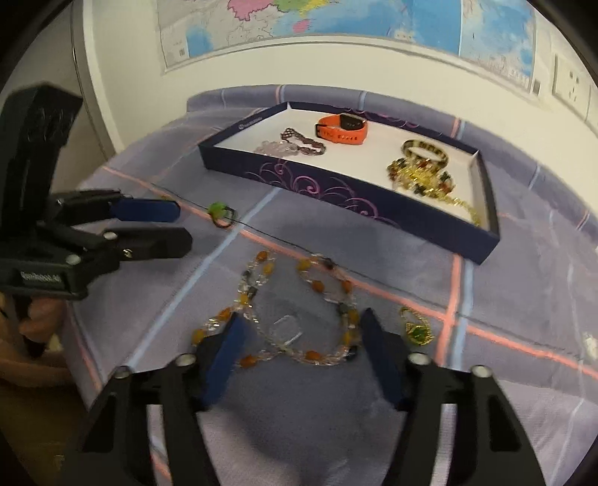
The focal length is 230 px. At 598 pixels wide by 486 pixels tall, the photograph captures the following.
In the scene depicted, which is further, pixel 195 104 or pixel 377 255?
pixel 195 104

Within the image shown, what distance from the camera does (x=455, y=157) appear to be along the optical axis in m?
0.229

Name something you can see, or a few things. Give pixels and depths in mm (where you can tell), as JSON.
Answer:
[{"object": "long beaded necklace", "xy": [313, 356]}, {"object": "little gold-and-green pendant", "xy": [417, 329], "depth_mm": 113}]

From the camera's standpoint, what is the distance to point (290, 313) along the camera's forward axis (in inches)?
5.04

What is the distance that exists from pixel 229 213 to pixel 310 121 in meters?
0.220

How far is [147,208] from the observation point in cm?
14.9

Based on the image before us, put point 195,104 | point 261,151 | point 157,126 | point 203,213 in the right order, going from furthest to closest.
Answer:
point 157,126, point 195,104, point 261,151, point 203,213

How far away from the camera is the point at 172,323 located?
125 millimetres

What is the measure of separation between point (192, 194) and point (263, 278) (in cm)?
13.1

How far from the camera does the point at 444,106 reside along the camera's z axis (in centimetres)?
25.9

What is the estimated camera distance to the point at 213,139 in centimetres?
23.0

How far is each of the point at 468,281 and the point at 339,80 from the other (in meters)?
0.393

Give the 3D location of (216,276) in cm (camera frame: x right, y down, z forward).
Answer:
(-5.6, 1.2, 14.6)

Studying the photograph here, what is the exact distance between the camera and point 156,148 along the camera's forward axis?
0.300 metres

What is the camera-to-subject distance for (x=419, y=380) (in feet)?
0.201

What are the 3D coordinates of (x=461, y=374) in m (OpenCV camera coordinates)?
(0.062, 0.045, 0.064)

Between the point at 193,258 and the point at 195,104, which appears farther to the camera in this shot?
the point at 195,104

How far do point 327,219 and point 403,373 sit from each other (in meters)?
0.127
